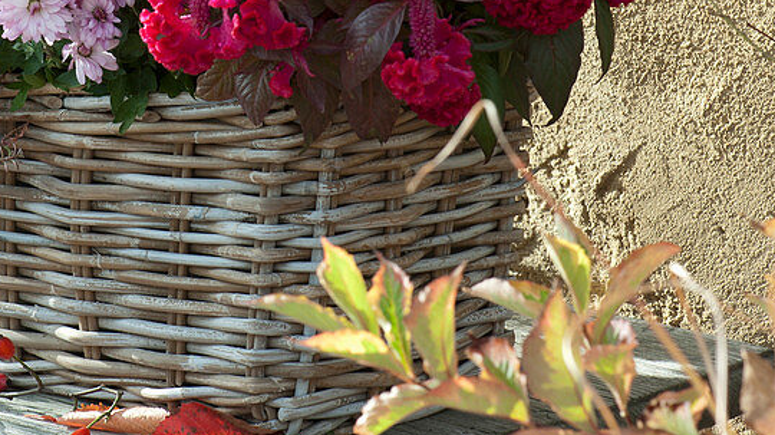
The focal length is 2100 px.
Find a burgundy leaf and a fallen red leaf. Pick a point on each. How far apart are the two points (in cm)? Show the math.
Burgundy leaf: at (203, 434), depth ≈ 108.3 cm
Fallen red leaf: at (114, 421), depth ≈ 110.6 cm
Difference across the image ≈ 4.8 cm
Depth difference = 110.6 - 108.3 = 2.3 cm
Straight-line distance = √(difference across the image² + depth difference²) = √(4.8² + 2.3²) = 5.3 cm
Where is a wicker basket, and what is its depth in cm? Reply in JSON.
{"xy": [79, 237], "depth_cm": 111.0}
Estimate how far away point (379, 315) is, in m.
0.743
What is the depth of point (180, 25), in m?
1.010
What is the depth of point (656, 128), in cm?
136.1
